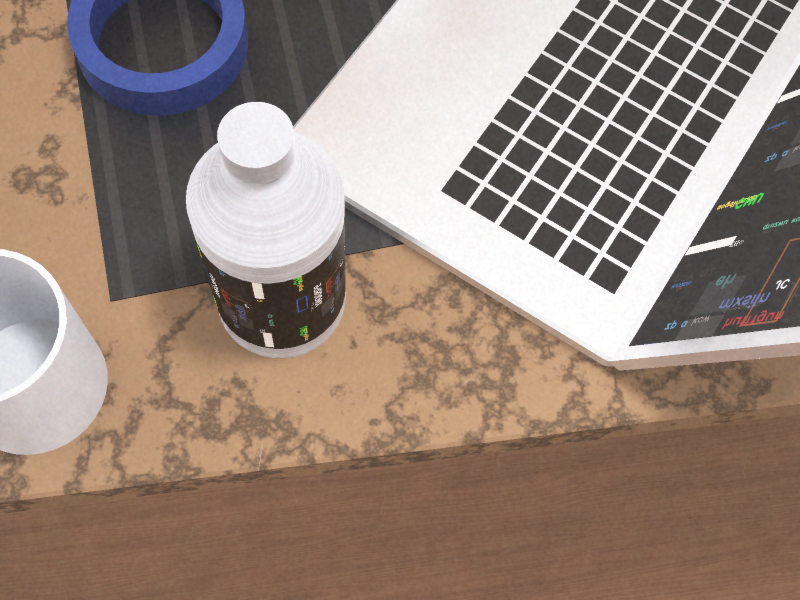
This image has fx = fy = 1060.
**Question:** depth of pixel (778, 373)
Report lengths in inches.
**Answer:** roughly 22.5 inches

**Question:** depth of pixel (671, 161)
Report lengths in inches.
**Answer:** roughly 23.7 inches

**Question:** depth of the bottle at (270, 232)
Report lengths in inches.
**Answer:** roughly 17.4 inches

**Question:** depth of pixel (235, 552)
Report lengths in inches.
**Answer:** roughly 49.2 inches

**Question:** depth of pixel (245, 253)
Report lengths in inches.
**Answer:** roughly 17.6 inches

**Question:** depth of pixel (320, 560)
Report lengths in inches.
**Answer:** roughly 49.3 inches

**Question:** Depth-wise, how much farther is pixel (716, 49) than pixel (314, 461) in inches?
**Answer:** roughly 3.5 inches

